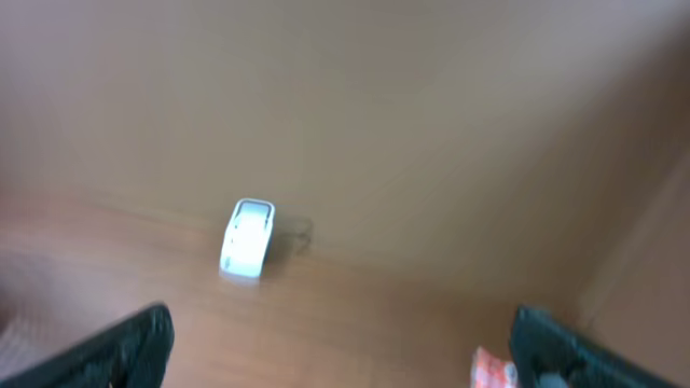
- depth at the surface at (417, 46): 25.8 inches
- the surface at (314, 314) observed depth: 27.1 inches
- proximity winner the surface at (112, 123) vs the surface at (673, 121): the surface at (673, 121)
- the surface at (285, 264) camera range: 31.8 inches
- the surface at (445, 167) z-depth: 29.3 inches
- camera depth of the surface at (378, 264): 33.6 inches
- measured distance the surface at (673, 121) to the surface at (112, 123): 45.5 inches
